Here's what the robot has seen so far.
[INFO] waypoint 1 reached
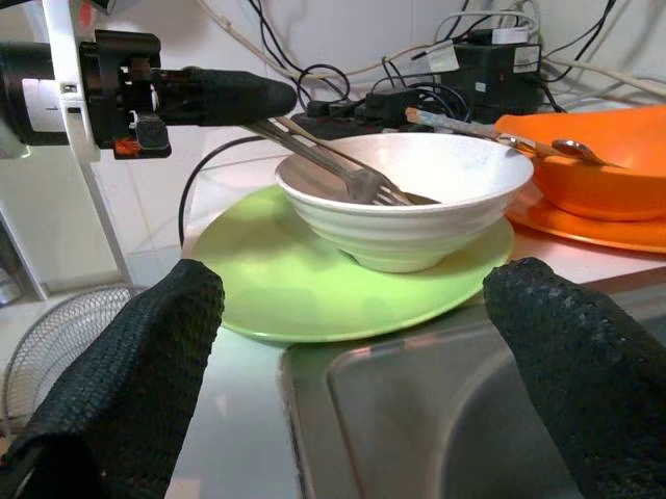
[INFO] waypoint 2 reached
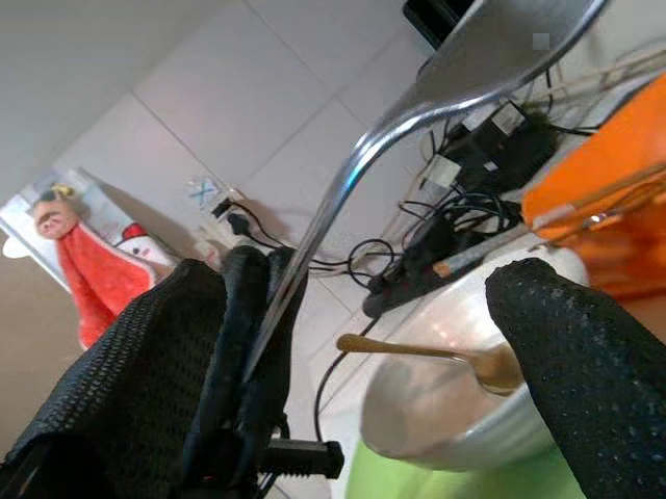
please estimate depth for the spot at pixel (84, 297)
74.6 centimetres from the camera.
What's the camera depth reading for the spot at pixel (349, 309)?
The depth is 84.4 centimetres.
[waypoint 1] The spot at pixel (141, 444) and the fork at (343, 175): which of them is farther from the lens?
The fork at (343, 175).
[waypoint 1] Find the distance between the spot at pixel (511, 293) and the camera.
It's roughly 9.0 centimetres from the lens.
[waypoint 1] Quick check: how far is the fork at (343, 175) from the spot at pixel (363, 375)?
Best guess: 14.1 centimetres.
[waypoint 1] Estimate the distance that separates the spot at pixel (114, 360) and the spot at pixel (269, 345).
16.0 centimetres
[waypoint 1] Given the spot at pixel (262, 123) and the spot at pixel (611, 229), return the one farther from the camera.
The spot at pixel (611, 229), it's more distant.
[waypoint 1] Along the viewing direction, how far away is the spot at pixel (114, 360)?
6.2 centimetres from the camera.
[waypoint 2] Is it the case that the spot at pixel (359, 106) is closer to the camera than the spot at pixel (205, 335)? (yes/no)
No
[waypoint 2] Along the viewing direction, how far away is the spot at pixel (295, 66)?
Its depth is about 83.2 centimetres.
